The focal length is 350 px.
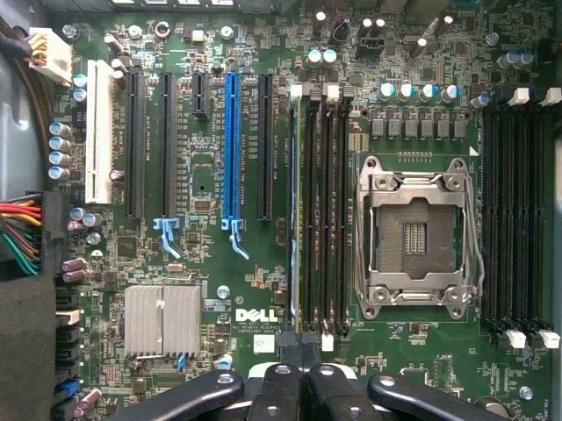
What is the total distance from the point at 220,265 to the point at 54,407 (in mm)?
128

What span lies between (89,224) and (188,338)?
0.093 meters

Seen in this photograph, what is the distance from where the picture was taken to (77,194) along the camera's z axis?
8.53 inches

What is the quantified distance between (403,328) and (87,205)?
217 mm

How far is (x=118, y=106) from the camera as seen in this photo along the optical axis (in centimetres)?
22.1

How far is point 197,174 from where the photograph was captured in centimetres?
22.1

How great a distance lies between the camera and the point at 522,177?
0.220 metres

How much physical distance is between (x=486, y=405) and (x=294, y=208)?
17.6 cm

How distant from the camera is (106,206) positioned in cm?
22.0

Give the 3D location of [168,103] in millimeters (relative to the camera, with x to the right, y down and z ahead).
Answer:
(-69, -68, 213)

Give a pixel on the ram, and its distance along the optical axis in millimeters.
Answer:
(292, 211), 210 millimeters

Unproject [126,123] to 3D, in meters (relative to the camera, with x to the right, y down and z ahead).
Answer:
(-0.096, -0.057, 0.213)

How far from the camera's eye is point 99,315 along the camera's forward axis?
8.65 inches

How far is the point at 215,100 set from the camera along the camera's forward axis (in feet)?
0.727

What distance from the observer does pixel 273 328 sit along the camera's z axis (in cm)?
22.1
